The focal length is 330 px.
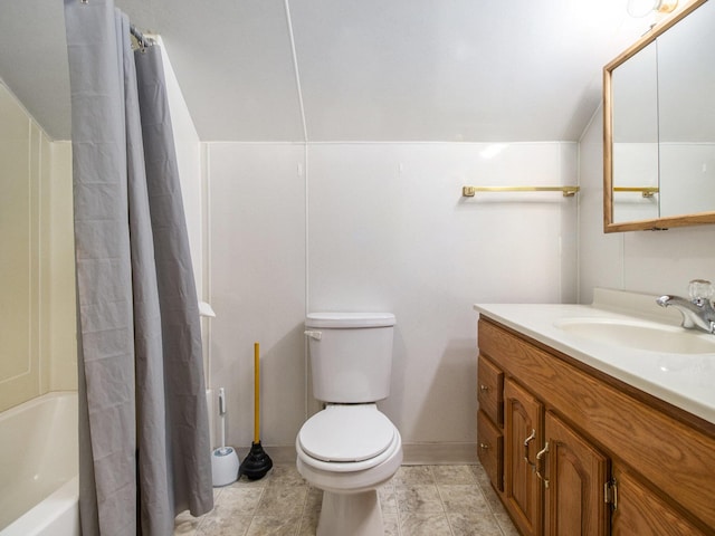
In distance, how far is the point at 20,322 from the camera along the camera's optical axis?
4.55 feet

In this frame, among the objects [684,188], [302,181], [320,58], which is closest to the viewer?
[684,188]

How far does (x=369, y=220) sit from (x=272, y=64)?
813 mm

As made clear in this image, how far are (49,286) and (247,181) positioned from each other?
3.28 feet

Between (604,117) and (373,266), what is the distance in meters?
1.20

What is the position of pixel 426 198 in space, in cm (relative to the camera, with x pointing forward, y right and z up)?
(171, 36, 36)

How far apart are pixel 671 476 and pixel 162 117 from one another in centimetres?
152

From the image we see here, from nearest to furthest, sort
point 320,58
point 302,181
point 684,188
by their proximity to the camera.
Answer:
point 684,188 < point 320,58 < point 302,181

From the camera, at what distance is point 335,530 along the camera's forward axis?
118 centimetres

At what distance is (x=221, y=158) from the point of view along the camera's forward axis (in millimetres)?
1687

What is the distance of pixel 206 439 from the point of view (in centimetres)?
111

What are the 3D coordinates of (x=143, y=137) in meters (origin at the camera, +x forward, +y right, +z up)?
(1.04, -0.68, 0.42)

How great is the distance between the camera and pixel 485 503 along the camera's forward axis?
144 centimetres

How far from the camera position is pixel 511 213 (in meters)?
1.71

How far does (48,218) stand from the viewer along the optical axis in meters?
1.46

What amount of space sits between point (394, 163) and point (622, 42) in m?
1.04

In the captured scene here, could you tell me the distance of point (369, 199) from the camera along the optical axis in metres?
1.71

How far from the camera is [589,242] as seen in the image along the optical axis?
5.34 feet

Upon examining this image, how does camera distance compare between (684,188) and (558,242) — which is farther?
(558,242)

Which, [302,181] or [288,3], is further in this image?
[302,181]

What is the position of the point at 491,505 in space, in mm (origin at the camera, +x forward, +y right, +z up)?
(1421, 579, -1030)

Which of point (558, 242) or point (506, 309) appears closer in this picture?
point (506, 309)

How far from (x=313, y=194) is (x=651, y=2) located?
4.93ft
